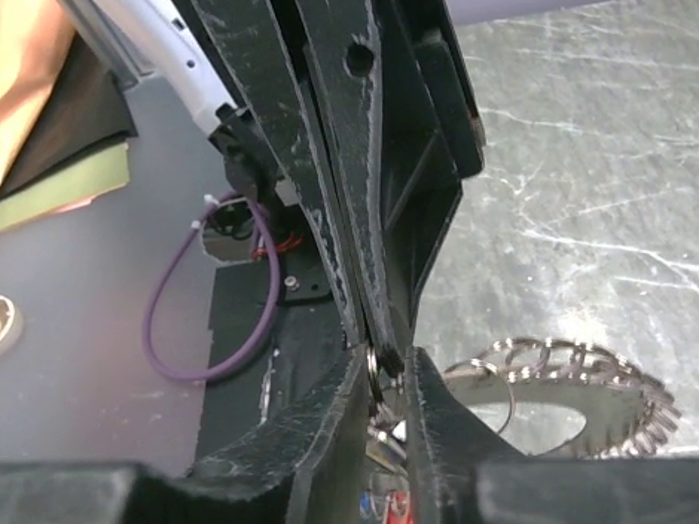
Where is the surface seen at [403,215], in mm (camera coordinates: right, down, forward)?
(17, -14, 178)

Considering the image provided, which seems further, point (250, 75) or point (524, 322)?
point (524, 322)

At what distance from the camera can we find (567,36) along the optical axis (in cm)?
62.9

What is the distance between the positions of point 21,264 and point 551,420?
54.7 cm

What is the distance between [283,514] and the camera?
0.183 feet

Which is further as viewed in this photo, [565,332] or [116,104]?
[116,104]

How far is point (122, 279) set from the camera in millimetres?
587

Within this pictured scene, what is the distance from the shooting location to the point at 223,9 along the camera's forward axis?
15.8cm

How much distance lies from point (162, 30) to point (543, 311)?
34.9 cm

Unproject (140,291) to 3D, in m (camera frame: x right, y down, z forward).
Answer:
(-0.197, 0.028, 0.574)

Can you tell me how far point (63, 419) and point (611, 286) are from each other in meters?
0.47

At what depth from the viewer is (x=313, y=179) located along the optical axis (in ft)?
0.52

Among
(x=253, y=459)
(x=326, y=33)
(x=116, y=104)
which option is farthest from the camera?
(x=116, y=104)

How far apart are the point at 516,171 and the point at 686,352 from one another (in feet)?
0.73

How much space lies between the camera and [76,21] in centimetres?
70.8

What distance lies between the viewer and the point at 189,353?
0.52 m

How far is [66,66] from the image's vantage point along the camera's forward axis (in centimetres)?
81.1

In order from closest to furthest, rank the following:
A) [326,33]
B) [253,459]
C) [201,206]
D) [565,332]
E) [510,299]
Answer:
[253,459], [326,33], [565,332], [510,299], [201,206]

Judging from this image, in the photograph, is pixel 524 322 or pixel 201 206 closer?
pixel 524 322

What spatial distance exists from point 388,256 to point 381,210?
12 millimetres

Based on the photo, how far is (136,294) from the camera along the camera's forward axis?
57.3cm

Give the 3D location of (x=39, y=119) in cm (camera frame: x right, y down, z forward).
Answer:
(-38.2, -17.5, 76.7)

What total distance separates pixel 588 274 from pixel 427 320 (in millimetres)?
137
